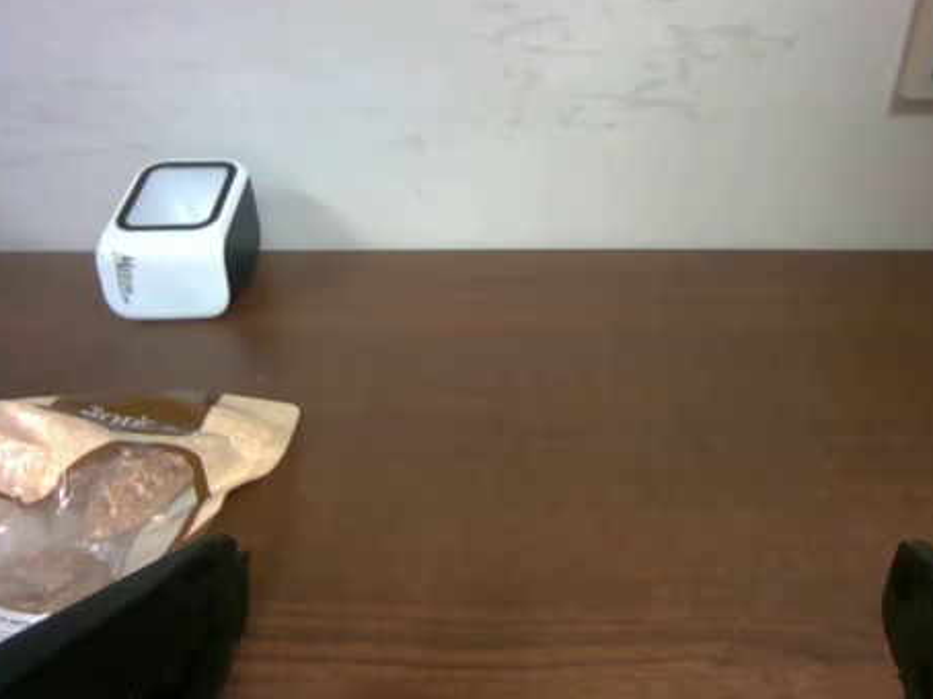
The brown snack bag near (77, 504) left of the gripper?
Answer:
Yes
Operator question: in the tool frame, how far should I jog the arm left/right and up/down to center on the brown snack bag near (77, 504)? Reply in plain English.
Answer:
The in-plane displacement from the gripper axis to the brown snack bag near (77, 504) amounts to 8.5 inches to the left and 4.8 inches down.
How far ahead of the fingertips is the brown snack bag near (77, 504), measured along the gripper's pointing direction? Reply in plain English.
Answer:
Measured along the approach axis, the fingertips are short of the brown snack bag near (77, 504) by 6.3 inches.
